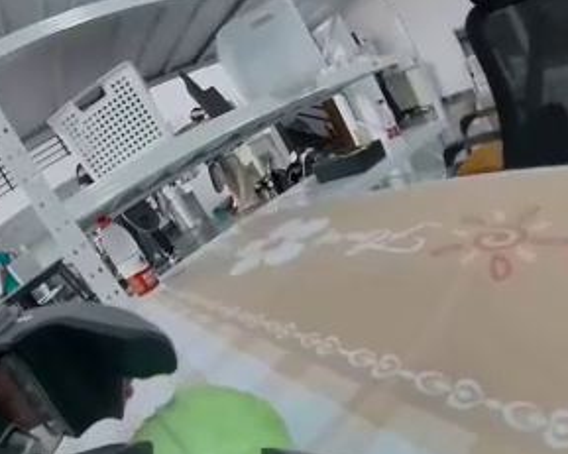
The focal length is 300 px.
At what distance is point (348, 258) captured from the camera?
0.326 metres

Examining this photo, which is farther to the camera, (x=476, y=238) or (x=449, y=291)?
(x=476, y=238)

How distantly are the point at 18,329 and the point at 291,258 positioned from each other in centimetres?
32.7

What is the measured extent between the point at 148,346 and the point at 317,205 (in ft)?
1.557

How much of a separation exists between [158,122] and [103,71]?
52.2cm

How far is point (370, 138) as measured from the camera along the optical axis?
134.4cm

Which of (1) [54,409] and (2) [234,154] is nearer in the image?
(1) [54,409]

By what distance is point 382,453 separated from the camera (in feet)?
0.384

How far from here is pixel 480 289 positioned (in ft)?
0.654

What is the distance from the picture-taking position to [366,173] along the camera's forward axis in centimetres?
120.3

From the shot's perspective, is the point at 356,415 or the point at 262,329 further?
the point at 262,329

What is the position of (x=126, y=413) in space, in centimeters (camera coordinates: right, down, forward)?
(-14.5, 17.5, 21.5)

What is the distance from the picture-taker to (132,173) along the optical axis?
602mm

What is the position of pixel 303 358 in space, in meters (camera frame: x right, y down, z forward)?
(0.018, 0.095, 0.206)

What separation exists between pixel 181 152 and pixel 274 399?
0.626 metres

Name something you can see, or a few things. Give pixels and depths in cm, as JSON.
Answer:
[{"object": "white shelving rack", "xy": [170, 61], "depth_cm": 121.2}]

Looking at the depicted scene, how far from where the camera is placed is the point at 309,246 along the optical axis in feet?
1.338

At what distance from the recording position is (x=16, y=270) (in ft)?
5.928
